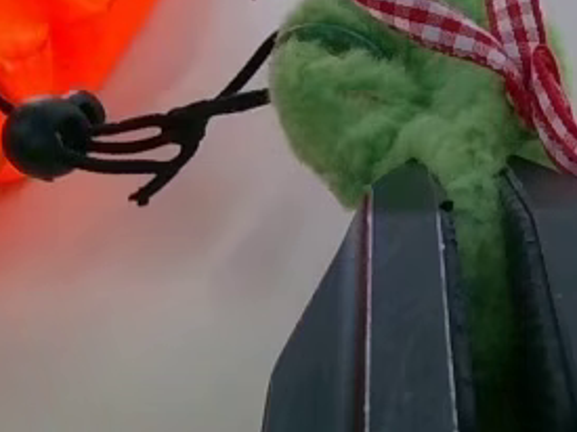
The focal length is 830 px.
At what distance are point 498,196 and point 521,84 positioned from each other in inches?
0.66

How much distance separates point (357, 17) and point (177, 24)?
0.177 metres

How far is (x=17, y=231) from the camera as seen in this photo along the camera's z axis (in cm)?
23.4

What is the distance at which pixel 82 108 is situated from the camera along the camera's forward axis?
212mm

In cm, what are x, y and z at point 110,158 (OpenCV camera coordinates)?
(-4.7, -1.6, 23.0)

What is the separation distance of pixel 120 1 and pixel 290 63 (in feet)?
0.522

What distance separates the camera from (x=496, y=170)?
9.1 centimetres

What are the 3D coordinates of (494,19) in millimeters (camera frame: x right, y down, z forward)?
(27, -26, 105)

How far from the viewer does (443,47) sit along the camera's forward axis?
0.104 m

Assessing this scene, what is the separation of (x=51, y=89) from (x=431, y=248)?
0.189m

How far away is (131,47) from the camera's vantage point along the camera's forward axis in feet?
0.915

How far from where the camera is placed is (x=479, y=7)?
0.361ft

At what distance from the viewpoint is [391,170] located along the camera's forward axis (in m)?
0.092

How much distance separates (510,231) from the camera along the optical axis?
0.081 metres

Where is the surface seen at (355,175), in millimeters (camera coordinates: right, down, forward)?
(9, -5, 106)

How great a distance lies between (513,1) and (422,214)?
0.138 feet

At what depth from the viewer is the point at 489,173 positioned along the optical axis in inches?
3.57
